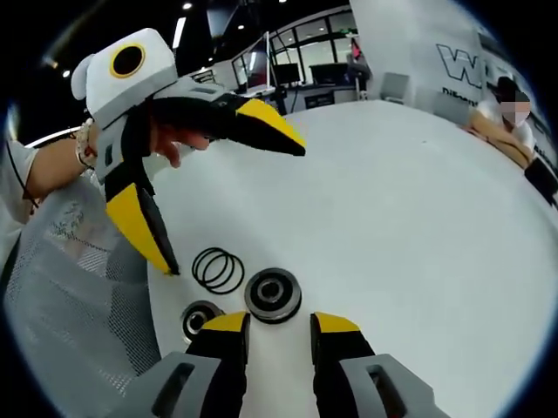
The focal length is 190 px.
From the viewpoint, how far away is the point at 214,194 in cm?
27.8

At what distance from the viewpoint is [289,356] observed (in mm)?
106

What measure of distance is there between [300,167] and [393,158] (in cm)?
17.3

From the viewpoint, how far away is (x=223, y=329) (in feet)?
0.270

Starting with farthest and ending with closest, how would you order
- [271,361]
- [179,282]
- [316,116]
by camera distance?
[316,116], [179,282], [271,361]

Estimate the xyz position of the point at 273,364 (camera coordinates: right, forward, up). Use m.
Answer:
(-0.006, 0.103, -0.102)

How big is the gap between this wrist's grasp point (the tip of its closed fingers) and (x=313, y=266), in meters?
0.047

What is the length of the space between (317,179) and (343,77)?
259.5cm

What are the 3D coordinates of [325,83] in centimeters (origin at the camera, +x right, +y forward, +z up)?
(60.5, 193.0, 188.5)

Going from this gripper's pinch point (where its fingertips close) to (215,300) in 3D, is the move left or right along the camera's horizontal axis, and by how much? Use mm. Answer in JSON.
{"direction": "left", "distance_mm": 63}

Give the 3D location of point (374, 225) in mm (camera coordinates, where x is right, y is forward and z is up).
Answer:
(99, 178, -4)

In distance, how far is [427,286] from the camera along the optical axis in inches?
4.60

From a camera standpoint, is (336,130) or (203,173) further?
(336,130)

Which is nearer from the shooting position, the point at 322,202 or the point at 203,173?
the point at 322,202

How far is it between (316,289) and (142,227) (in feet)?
0.434

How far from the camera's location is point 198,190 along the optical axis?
0.303 meters

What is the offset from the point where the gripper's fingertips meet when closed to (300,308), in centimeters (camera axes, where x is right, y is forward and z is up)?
(1.1, 0.8, -0.6)

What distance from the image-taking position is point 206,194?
285 millimetres

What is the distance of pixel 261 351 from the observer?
112mm

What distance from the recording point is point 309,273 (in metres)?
0.154

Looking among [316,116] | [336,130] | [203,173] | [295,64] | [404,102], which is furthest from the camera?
[295,64]

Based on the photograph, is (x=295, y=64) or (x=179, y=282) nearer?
(x=179, y=282)

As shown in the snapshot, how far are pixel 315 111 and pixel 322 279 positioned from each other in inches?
27.11

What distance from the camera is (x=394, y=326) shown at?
0.104 m

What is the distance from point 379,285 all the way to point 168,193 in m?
0.384

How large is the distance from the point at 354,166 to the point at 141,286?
353mm

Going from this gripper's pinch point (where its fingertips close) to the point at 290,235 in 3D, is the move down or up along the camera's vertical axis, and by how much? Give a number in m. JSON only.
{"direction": "up", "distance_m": 0.048}
